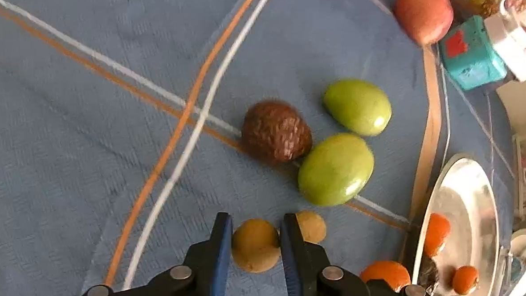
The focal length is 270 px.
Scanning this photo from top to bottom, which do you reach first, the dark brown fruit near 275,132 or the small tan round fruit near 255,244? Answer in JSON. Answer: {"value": "the dark brown fruit"}
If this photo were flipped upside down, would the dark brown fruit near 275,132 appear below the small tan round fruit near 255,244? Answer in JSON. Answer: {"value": "yes"}
